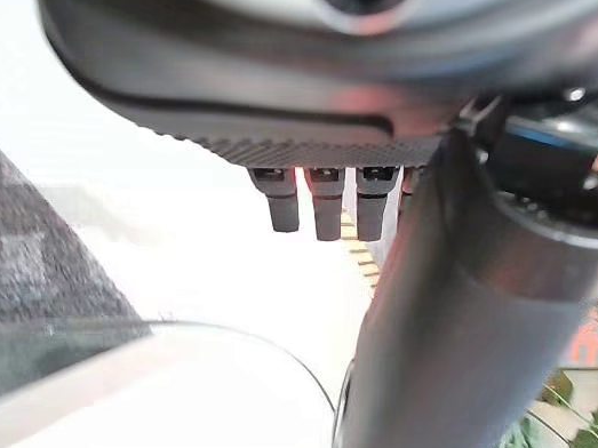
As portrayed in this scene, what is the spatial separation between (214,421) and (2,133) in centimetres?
23.7

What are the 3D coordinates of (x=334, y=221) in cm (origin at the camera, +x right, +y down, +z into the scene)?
(1.8, -0.1, 17.5)

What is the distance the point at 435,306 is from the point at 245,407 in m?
0.257

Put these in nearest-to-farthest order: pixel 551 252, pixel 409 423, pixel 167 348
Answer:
pixel 551 252, pixel 409 423, pixel 167 348

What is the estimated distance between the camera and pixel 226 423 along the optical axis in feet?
0.833

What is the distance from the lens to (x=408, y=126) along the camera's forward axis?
61 millimetres

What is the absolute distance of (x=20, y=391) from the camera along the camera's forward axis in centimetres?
17.2

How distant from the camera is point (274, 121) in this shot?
0.207ft

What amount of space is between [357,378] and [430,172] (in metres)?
0.053

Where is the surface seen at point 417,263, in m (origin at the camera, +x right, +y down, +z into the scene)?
(0.022, 0.007, 0.061)

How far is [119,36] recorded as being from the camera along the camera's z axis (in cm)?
5.3

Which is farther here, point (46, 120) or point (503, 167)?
point (46, 120)

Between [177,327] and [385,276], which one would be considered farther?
[177,327]

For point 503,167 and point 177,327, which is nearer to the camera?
point 503,167

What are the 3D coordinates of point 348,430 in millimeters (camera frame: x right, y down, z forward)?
(13, 55, 86)

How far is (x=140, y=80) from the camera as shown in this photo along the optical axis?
0.189 ft

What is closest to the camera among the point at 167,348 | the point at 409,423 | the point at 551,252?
the point at 551,252

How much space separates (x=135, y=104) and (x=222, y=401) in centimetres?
24.4

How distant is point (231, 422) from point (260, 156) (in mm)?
242

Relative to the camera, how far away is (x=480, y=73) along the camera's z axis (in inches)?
1.93

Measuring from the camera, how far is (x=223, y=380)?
0.833 ft

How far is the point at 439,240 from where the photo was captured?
0.185 feet

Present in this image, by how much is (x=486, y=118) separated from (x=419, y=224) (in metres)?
0.020
